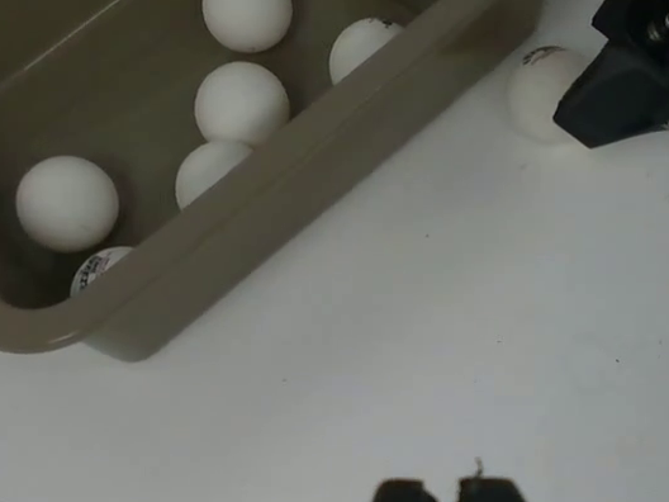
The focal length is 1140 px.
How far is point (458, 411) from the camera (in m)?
0.436
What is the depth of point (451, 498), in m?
0.108
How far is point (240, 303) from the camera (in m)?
0.471
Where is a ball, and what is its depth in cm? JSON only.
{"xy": [537, 93], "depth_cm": 46.2}
